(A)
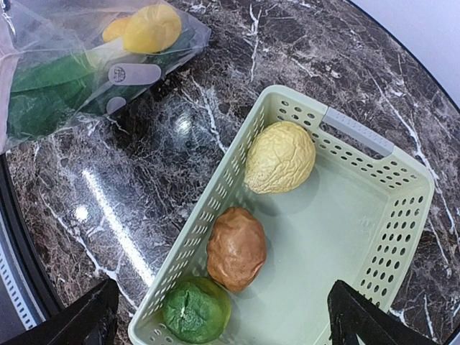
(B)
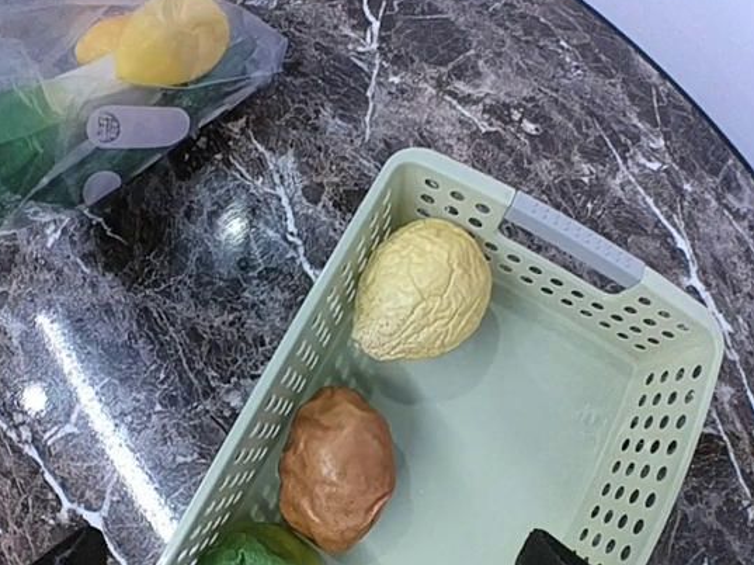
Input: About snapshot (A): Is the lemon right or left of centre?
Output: Left.
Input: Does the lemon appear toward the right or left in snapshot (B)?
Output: Left.
